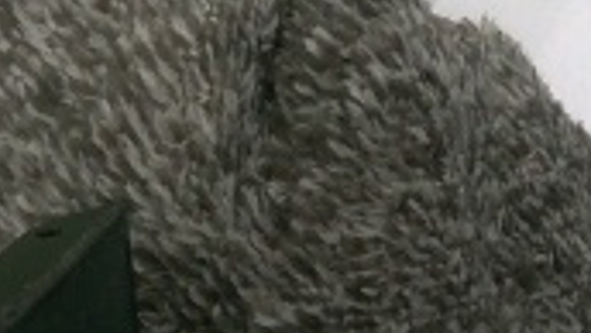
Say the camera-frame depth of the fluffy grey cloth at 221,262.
4.0 in
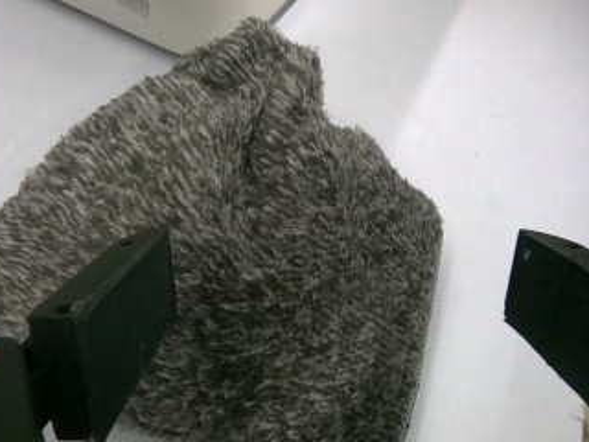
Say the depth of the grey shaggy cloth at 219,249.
4.2 in
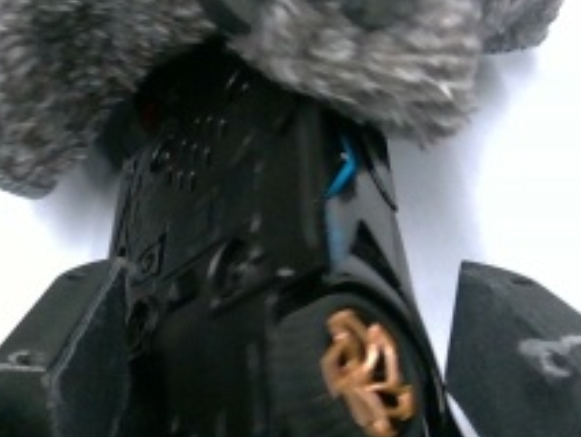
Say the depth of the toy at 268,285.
3.4 in
